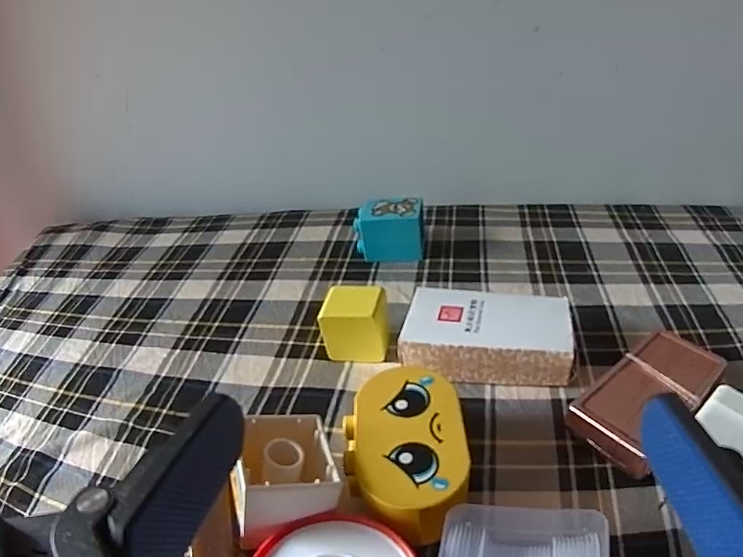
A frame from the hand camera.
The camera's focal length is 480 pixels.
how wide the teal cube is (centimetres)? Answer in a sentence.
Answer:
To fit around the teal cube, the fingers should spread 4.2 cm.
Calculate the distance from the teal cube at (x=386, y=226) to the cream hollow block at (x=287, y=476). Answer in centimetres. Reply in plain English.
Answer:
Straight-line distance, the teal cube at (x=386, y=226) to the cream hollow block at (x=287, y=476): 18.6 cm.
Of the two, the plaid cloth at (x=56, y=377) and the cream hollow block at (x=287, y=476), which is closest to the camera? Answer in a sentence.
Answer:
Between the plaid cloth at (x=56, y=377) and the cream hollow block at (x=287, y=476), the one more in the foreground is the cream hollow block.
